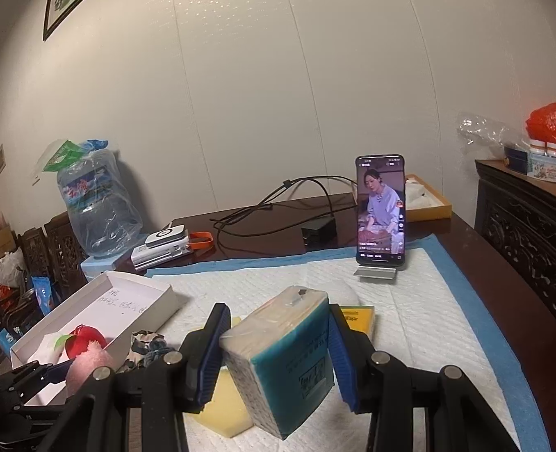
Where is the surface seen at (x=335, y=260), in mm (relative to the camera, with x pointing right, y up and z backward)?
(94, -56, -405)

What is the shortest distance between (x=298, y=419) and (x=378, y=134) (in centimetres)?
76.2

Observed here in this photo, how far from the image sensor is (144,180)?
2.950ft

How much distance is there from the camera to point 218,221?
73.6 cm

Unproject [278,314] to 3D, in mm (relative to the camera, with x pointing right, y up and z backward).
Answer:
(0, -37, -101)

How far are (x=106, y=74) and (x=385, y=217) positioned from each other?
1147mm

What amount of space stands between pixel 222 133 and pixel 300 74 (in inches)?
12.39

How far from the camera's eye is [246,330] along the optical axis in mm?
92

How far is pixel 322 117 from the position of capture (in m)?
0.705

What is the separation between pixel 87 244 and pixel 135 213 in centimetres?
22.8

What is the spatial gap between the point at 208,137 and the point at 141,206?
426mm

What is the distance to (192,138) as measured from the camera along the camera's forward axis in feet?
2.629

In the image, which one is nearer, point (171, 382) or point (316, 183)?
point (171, 382)

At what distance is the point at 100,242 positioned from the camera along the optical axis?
0.758m

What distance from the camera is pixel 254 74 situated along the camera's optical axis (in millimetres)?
684

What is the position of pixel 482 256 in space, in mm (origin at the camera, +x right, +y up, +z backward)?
(331, -42, -307)

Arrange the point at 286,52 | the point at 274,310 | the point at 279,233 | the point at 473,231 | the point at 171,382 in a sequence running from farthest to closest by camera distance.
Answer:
the point at 286,52, the point at 279,233, the point at 473,231, the point at 274,310, the point at 171,382

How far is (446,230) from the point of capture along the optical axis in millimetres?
408

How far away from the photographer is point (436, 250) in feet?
1.164

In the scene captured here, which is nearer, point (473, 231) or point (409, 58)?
point (473, 231)

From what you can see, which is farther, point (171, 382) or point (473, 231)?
point (473, 231)

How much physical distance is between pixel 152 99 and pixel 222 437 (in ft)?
3.213

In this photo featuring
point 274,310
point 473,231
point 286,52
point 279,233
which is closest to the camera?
point 274,310
